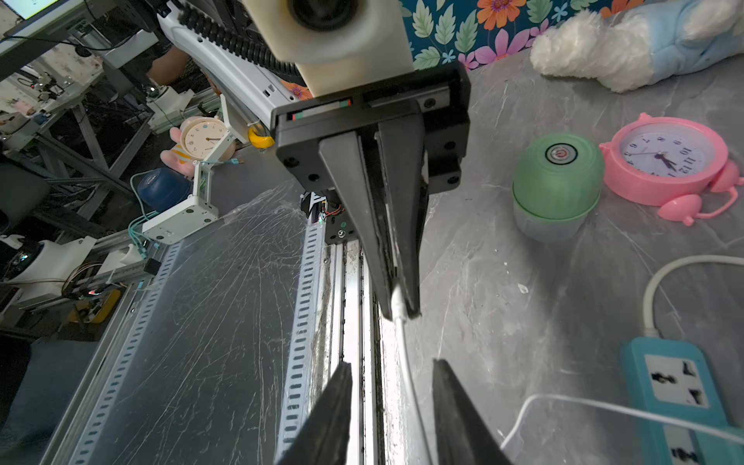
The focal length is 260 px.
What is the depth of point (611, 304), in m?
0.288
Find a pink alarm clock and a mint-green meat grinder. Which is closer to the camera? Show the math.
Pink alarm clock: pixel (668, 157), depth ~ 31.5 cm
Mint-green meat grinder: pixel (558, 181), depth ~ 26.4 cm
Depths: 26.4 < 31.5
Closer to the camera: mint-green meat grinder
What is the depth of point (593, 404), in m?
0.251
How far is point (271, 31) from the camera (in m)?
0.084
